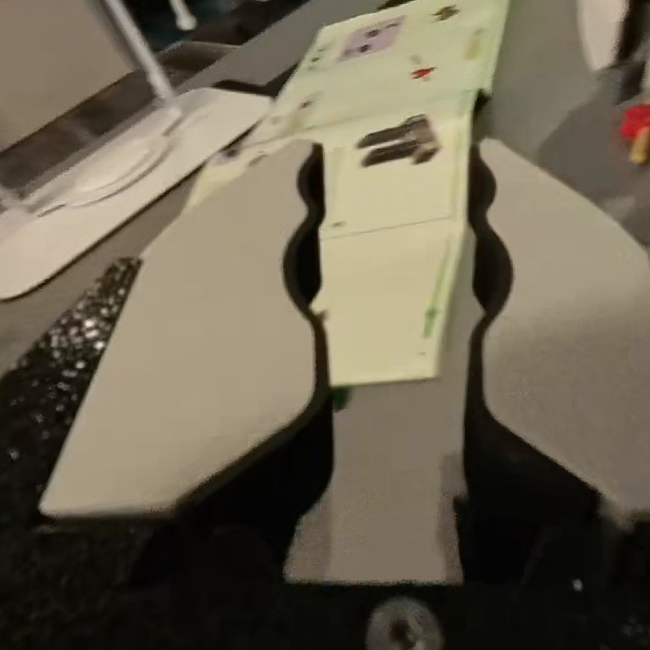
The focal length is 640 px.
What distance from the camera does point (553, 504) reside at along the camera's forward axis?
71 mm

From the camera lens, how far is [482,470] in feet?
0.264

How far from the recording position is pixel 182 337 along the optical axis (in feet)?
0.280

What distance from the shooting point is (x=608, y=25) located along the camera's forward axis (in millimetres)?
182

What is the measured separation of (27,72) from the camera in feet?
11.448

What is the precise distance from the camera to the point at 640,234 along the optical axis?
22.2 centimetres

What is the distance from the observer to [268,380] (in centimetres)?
8.0

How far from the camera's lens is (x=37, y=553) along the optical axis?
6.8 centimetres

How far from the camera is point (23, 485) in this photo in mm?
73
